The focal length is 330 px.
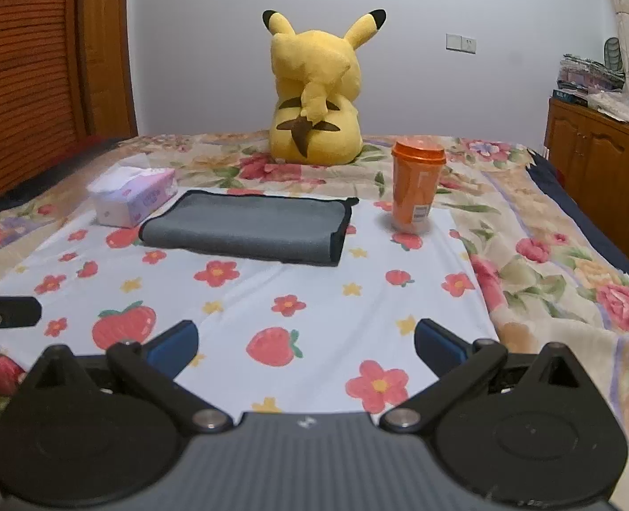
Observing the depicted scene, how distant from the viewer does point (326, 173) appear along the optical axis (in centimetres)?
75.3

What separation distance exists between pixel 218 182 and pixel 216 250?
33.5 centimetres

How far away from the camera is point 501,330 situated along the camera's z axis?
12.32 inches

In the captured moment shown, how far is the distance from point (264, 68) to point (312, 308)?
5.433ft

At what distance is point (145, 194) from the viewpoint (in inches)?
20.14

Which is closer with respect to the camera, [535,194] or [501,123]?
[535,194]

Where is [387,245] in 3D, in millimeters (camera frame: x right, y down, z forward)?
(104, -15, 461)

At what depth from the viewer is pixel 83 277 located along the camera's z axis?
374 millimetres

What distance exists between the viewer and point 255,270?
0.40m

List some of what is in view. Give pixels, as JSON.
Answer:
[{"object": "slatted wooden wall", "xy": [14, 66]}]

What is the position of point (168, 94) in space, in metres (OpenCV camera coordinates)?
(-0.898, -0.990, 1.701)

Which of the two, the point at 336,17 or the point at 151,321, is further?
the point at 336,17

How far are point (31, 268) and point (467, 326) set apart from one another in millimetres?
616

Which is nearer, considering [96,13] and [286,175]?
[286,175]

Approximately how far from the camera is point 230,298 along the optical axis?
0.36 m

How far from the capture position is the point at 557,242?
499mm

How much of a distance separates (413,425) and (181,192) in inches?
25.89

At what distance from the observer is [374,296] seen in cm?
36.5
